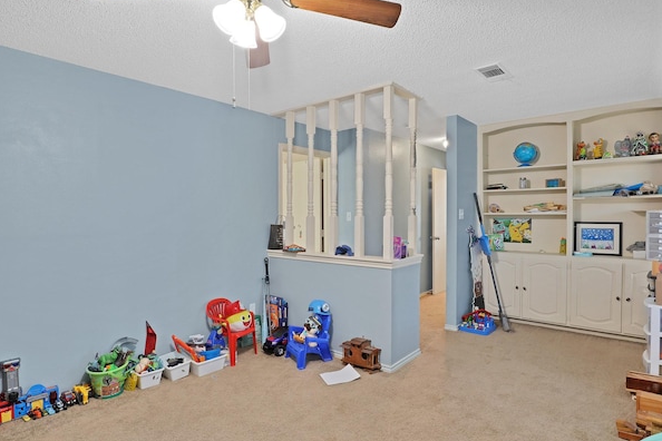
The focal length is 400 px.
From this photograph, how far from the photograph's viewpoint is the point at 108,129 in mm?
2915

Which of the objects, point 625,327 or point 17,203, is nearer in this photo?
point 17,203

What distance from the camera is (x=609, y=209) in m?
4.19

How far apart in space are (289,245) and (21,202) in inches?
86.2

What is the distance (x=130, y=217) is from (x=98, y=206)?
24cm

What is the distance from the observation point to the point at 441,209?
239 inches

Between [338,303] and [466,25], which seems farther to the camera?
[338,303]

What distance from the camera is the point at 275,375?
3.09 m

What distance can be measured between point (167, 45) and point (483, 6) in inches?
71.8

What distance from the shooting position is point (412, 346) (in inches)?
137

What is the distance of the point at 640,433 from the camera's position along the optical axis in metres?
2.14

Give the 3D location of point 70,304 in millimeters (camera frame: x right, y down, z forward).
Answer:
(-1808, 585, 2731)

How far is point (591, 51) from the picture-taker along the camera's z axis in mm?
2620

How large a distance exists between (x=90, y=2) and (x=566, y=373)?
3955mm

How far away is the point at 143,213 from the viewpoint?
3116 millimetres

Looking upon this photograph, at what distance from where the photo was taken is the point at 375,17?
63.4 inches

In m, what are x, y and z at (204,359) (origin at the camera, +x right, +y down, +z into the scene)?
(-1.01, 1.11, 3.15)

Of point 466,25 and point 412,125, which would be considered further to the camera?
point 412,125

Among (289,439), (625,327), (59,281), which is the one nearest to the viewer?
(289,439)

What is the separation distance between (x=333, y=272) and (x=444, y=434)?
1.60 m

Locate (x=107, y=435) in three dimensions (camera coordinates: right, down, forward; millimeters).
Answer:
(-1284, 1239, 2256)

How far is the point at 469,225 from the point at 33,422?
4242mm

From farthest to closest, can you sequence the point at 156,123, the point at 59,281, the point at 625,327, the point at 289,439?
the point at 625,327 → the point at 156,123 → the point at 59,281 → the point at 289,439
